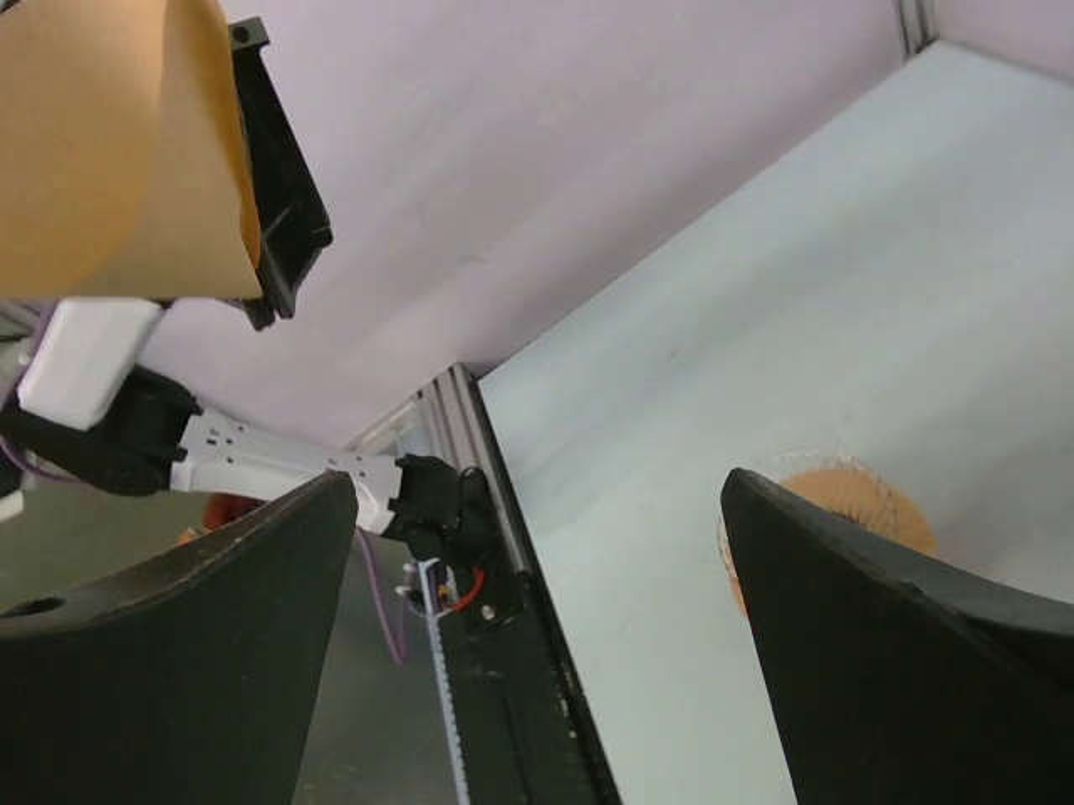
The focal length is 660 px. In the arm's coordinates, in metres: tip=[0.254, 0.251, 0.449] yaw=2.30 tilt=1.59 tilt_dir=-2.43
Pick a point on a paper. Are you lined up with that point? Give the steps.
Paper: at (125, 175)
Going straight down, the gripper lands at: (882, 795)
Gap right in the picture ≈ -0.059 m
Gap up in the picture ≈ 0.054 m
Picture right, in the arm's axes = (cos(yaw), sin(yaw)) = (cos(2.30), sin(2.30)) = (-0.666, 0.746)
Picture up, in the arm's axes = (-sin(yaw), cos(yaw)) = (-0.746, -0.666)
Move = gap right × picture right + gap up × picture up = -0.059 × (-0.666, 0.746) + 0.054 × (-0.746, -0.666) = (-0.001, -0.080) m
Target = tip + move = (0.254, 0.251) + (-0.001, -0.080) = (0.253, 0.171) m
Length of the move = √((-0.001)² + (-0.080)²) = 0.080 m
Lined up (within 0.02 m)? 0.080 ≥ 0.02, so no
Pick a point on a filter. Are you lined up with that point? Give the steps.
Filter: at (836, 485)
Going straight down, the gripper lands at: (882, 795)
Gap right in the picture ≈ 0.043 m (measured in the arm's xy plane; from this camera angle, the point appears left of the landing spot)
Gap up in the picture ≈ 0.146 m
Picture right, in the arm's axes = (cos(yaw), sin(yaw)) = (cos(2.30), sin(2.30)) = (-0.666, 0.746)
Picture up, in the arm's axes = (-sin(yaw), cos(yaw)) = (-0.746, -0.666)
Move = gap right × picture right + gap up × picture up = 0.043 × (-0.666, 0.746) + 0.146 × (-0.746, -0.666) = (-0.138, -0.065) m
Target = tip + move = (0.254, 0.251) + (-0.138, -0.065) = (0.116, 0.186) m
Length of the move = √((-0.138)² + (-0.065)²) = 0.153 m
Lined up (within 0.02 m)? 0.153 ≥ 0.02, so no
